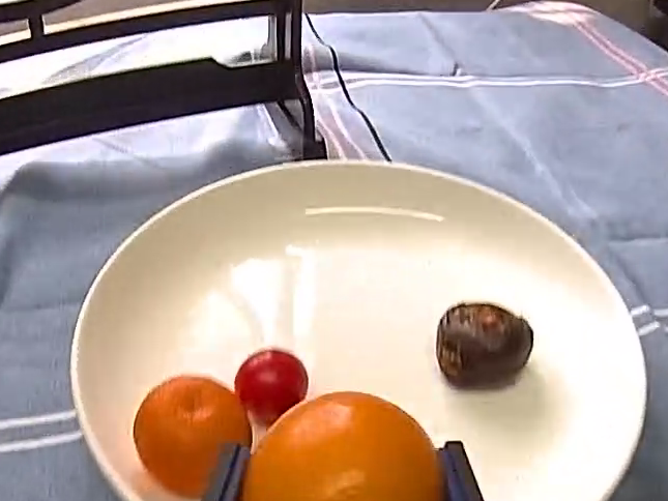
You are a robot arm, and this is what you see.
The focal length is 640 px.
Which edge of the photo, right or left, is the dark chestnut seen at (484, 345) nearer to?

right

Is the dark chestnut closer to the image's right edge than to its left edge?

yes

